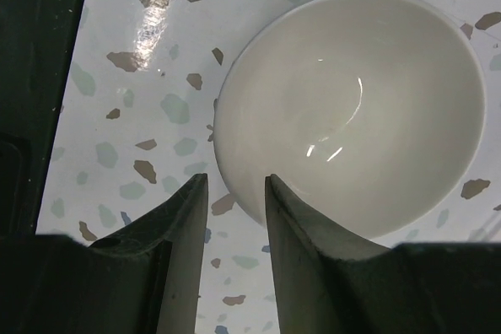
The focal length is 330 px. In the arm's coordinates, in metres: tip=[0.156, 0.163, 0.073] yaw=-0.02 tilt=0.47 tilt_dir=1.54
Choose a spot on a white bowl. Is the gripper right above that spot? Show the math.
White bowl: pixel (353, 99)
Going straight down, the gripper lands at: (235, 127)
Gap right in the picture ≈ 0.068 m
Gap up in the picture ≈ 0.022 m
Picture right, in the arm's axes = (cos(yaw), sin(yaw)) = (cos(-0.02), sin(-0.02)) = (1.000, -0.020)
Picture up, in the arm's axes = (-sin(yaw), cos(yaw)) = (0.020, 1.000)
Move = gap right × picture right + gap up × picture up = 0.068 × (1.000, -0.020) + 0.022 × (0.020, 1.000) = (0.068, 0.021) m
Goal = tip + move = (0.156, 0.163) + (0.068, 0.021) = (0.224, 0.184) m
Distance to move = √(0.068² + 0.021²) = 0.071 m
Lined up (within 0.02 m)? 0.071 ≥ 0.02, so no
